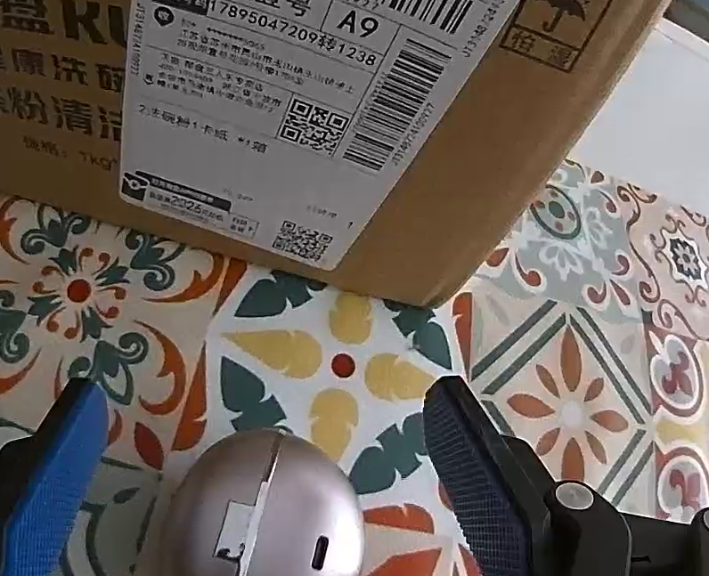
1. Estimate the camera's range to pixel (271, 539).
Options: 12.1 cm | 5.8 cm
12.1 cm
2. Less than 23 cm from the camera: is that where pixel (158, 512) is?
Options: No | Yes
Yes
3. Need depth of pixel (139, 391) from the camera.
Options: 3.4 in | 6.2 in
6.2 in
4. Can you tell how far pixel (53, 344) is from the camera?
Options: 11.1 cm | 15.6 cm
15.6 cm
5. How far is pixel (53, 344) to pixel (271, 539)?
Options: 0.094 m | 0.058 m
0.094 m
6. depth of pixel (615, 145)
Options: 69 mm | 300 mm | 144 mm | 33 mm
300 mm
